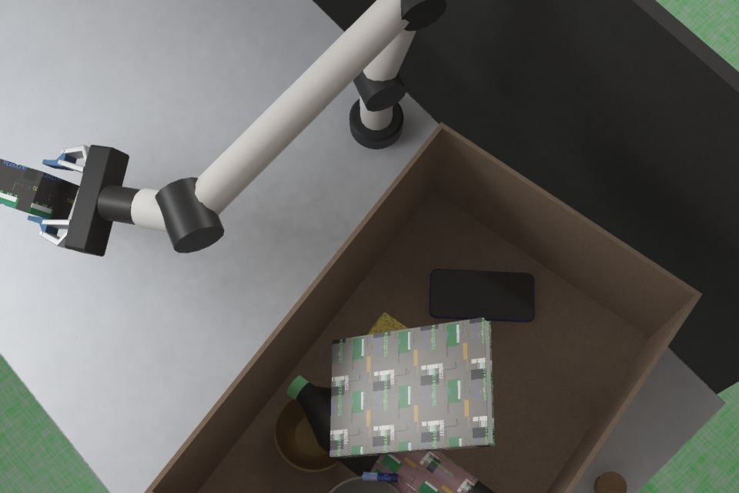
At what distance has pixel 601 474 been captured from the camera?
1353mm

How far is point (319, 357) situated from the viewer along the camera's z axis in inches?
56.12

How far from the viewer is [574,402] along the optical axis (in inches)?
55.16

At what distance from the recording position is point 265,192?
1.516 m

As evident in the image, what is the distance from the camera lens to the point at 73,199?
131.7 centimetres

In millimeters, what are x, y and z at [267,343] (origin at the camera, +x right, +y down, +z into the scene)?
(-126, 120, 1210)

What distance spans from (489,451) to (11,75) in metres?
0.956

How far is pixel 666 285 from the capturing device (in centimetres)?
125.8

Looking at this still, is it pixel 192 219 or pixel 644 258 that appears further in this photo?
pixel 644 258

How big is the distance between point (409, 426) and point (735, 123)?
0.526 metres

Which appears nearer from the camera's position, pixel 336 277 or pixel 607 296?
pixel 336 277

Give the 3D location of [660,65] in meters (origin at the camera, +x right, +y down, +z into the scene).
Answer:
(0.354, -0.220, 1.199)

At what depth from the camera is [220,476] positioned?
1.370m

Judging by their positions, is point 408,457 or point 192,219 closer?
point 192,219

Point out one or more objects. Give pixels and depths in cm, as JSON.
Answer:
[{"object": "battery", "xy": [380, 477], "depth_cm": 122.4}]

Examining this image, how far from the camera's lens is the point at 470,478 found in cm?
124.5

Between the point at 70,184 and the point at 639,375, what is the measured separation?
2.545 feet

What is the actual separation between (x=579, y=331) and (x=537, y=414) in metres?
0.139
